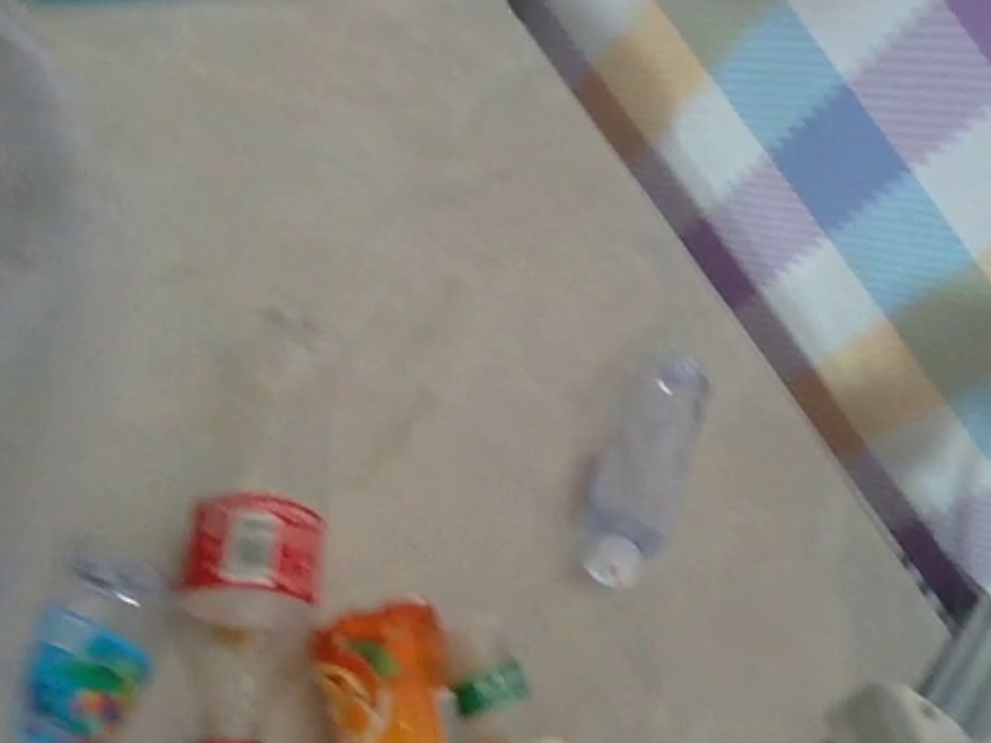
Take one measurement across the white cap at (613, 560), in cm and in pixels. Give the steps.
True size ≈ 3.4 cm
Edge pixels: (588, 548), (638, 573)
Apparent size = sqrt((638 - 588)^2 + (573 - 548)^2) = 56 px
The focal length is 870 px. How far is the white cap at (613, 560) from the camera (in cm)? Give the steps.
Distance = focal length * true size / apparent size = 870 * 3.4 / 56 = 52.8 cm
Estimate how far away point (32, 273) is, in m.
0.173
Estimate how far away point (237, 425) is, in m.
0.471
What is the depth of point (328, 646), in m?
0.408
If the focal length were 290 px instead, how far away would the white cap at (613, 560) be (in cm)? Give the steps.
Distance = focal length * true size / apparent size = 290 * 3.4 / 56 = 17.6 cm
